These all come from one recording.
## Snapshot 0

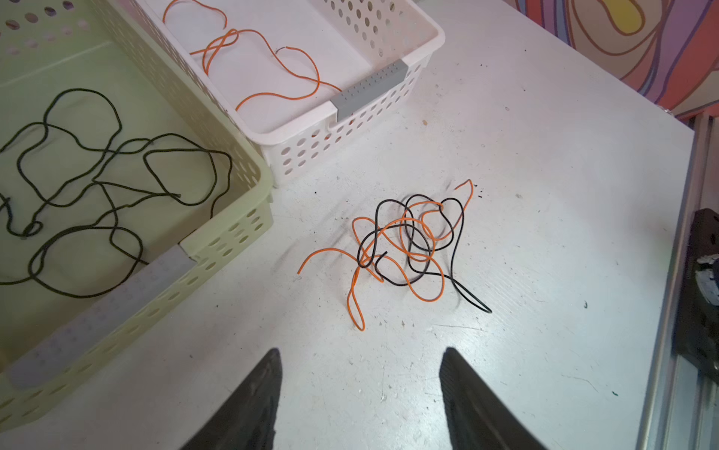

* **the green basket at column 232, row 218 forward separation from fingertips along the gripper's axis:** 0.07m
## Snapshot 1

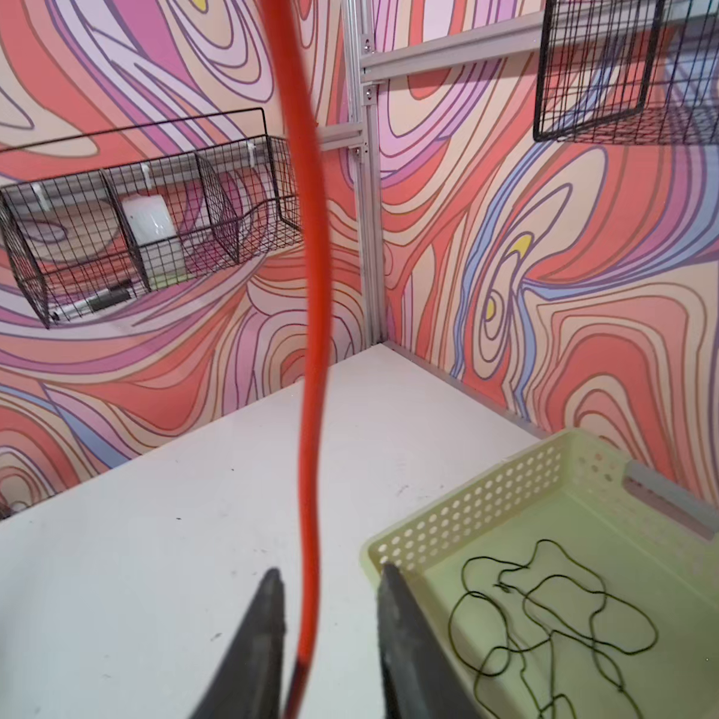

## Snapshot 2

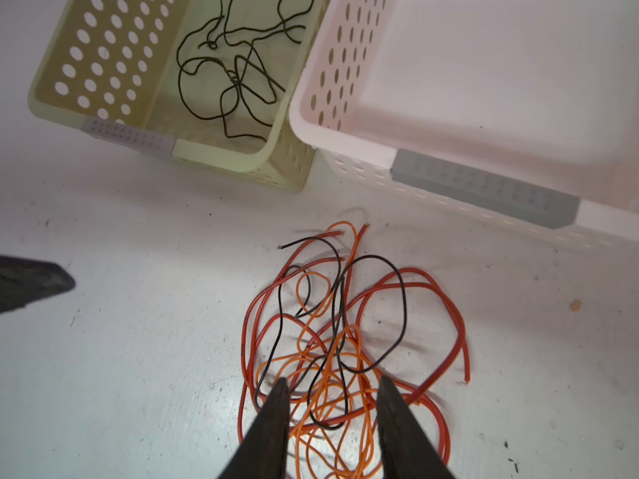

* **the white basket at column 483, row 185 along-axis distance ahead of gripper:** 0.06m
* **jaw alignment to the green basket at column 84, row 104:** Left 0.21m, up 0.08m
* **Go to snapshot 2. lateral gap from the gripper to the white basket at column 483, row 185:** Right 0.07m
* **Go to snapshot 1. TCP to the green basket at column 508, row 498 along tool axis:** 0.27m
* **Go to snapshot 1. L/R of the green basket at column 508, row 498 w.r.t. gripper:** Right
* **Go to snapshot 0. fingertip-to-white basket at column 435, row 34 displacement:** Right 0.07m, up 0.13m, forward 0.23m
